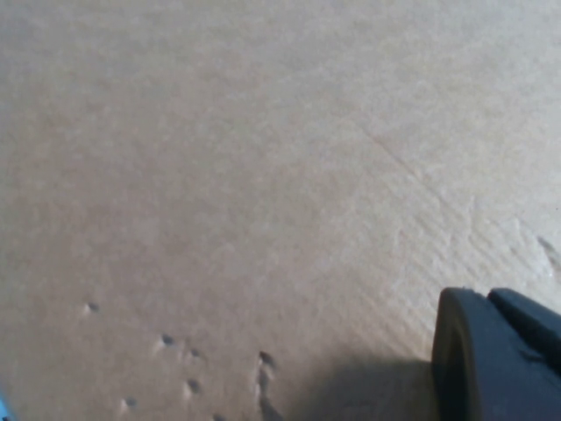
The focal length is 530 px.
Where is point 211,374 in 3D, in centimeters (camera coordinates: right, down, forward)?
(-1.3, 3.2, 10.8)

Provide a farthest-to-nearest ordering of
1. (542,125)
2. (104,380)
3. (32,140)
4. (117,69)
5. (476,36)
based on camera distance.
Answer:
1. (476,36)
2. (542,125)
3. (117,69)
4. (32,140)
5. (104,380)

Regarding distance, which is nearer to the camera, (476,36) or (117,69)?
(117,69)

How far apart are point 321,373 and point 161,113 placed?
82 mm

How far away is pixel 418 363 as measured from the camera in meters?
0.12

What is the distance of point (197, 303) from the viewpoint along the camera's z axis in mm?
116

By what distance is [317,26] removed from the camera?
19.0 centimetres

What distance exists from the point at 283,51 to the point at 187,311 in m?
0.10

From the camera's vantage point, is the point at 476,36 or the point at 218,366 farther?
the point at 476,36

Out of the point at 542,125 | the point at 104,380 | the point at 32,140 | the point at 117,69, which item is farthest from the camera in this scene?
the point at 542,125

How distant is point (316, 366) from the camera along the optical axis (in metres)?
0.11

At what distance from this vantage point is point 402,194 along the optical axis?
0.496 feet

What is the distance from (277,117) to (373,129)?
31mm

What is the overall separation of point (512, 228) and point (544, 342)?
6.7 centimetres

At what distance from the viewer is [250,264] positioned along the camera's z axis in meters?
0.12

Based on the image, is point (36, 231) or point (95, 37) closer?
point (36, 231)

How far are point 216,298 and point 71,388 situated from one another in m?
0.03

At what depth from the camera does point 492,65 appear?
0.659ft

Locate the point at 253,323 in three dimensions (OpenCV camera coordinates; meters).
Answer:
(-0.005, 0.023, 0.117)

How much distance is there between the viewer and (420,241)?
142 millimetres

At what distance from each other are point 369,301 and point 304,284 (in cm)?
1.6

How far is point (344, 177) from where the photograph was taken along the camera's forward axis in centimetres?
15.0

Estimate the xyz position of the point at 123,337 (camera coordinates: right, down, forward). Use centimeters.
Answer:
(-3.1, 2.4, 10.8)
